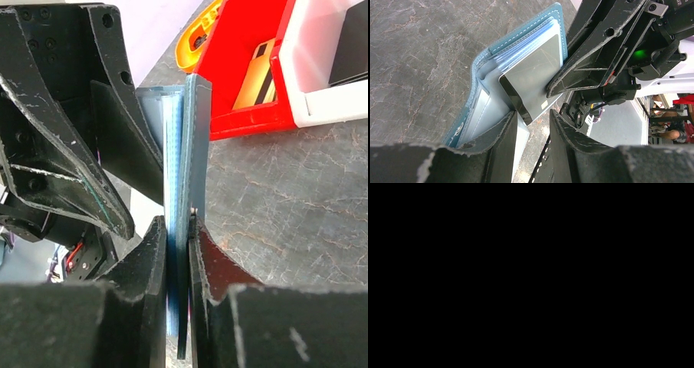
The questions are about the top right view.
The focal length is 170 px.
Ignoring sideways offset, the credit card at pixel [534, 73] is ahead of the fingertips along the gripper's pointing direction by 0.009 metres.
